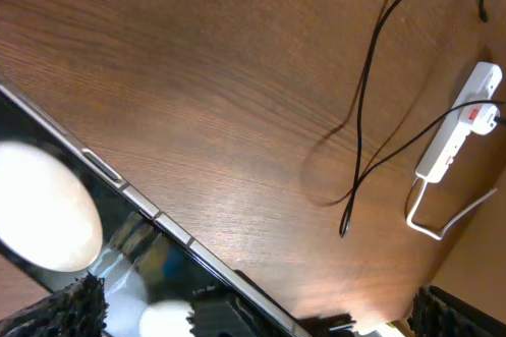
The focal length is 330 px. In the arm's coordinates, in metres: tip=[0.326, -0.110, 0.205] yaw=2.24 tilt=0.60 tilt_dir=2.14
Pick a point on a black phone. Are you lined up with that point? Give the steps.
Black phone: pixel (21, 172)
Spot straight below the gripper: (102, 109)
Error right in the picture ≈ -0.050 m
Error up in the picture ≈ 0.022 m (as if seen from straight overhead; perspective puts the point's pixel below the landing spot)
Picture right, in the arm's axes = (cos(yaw), sin(yaw)) = (cos(2.24), sin(2.24)) = (-0.620, 0.784)
Picture up, in the arm's axes = (-sin(yaw), cos(yaw)) = (-0.784, -0.620)
Move = error right × picture right + error up × picture up = -0.050 × (-0.620, 0.784) + 0.022 × (-0.784, -0.620) = (0.014, -0.053) m
Goal = tip + move = (0.326, -0.110) + (0.014, -0.053) = (0.340, -0.163) m
Distance to move = √(0.014² + (-0.053)²) = 0.055 m
Lined up (within 0.02 m)? 0.055 ≥ 0.02, so no
